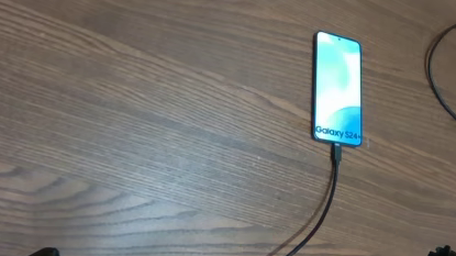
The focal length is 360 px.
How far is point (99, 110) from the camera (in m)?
0.376
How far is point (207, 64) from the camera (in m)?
0.432
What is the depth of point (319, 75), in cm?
48.1
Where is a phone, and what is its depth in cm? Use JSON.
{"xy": [338, 49], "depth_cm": 50.0}
